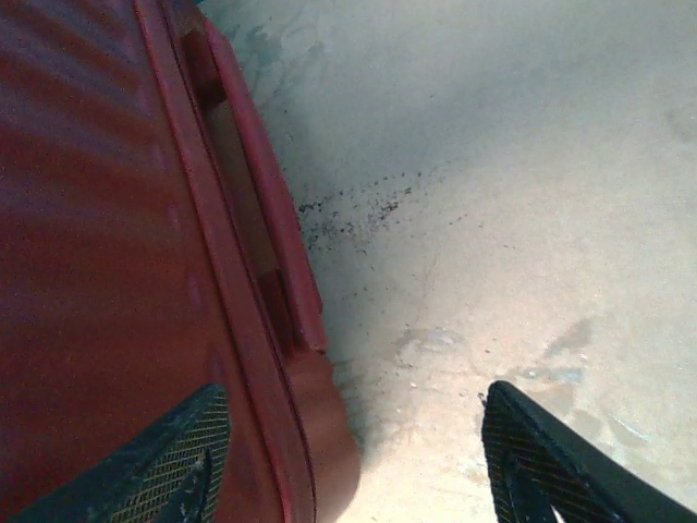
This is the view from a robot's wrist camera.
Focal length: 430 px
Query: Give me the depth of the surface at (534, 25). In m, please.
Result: 0.297 metres
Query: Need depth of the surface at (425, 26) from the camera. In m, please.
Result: 0.327 metres
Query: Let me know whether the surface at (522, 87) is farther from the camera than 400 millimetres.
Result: no
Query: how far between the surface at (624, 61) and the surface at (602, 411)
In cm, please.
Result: 21.9 centimetres
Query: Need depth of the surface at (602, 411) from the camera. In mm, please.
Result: 238 millimetres
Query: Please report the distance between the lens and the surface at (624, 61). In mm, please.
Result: 272 millimetres
